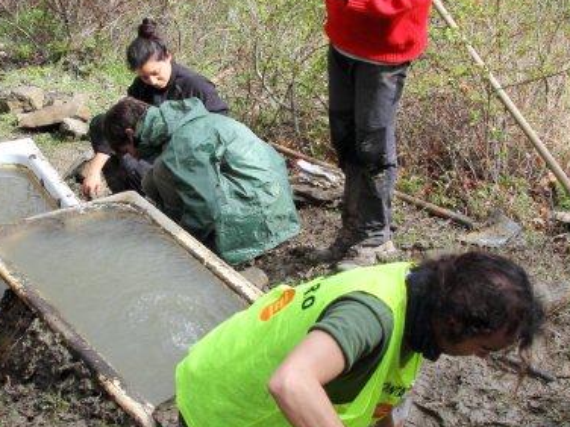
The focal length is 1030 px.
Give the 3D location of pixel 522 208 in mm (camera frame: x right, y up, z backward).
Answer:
(1304, 28, -5778)

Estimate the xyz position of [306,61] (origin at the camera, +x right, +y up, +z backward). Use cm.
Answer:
(14, 101, -684)

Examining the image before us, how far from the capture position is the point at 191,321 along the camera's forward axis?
4339 mm

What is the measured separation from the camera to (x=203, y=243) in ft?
16.5

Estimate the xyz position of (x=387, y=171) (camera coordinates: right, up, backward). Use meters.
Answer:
(0.48, 0.20, -4.95)

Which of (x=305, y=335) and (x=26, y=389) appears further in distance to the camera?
(x=26, y=389)

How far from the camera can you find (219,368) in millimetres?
2854

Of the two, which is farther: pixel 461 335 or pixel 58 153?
pixel 58 153

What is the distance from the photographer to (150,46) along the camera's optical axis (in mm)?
5269

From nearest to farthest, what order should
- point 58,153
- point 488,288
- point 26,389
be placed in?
point 488,288
point 26,389
point 58,153

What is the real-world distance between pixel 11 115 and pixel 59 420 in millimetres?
3416

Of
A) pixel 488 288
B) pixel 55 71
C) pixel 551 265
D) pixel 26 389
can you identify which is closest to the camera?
pixel 488 288

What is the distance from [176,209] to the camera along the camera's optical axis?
5091 millimetres

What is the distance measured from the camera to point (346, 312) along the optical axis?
2.54m

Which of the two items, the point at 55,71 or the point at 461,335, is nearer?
the point at 461,335

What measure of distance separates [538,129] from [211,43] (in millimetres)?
2506

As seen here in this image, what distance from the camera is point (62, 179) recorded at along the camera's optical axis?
567cm

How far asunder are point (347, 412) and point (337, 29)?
2424 millimetres

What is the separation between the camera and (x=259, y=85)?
6.60 m

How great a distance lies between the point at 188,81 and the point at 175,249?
1123mm

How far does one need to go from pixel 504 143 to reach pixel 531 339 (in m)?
3.59

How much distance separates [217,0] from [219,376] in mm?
5467

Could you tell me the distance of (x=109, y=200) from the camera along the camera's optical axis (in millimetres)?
4861
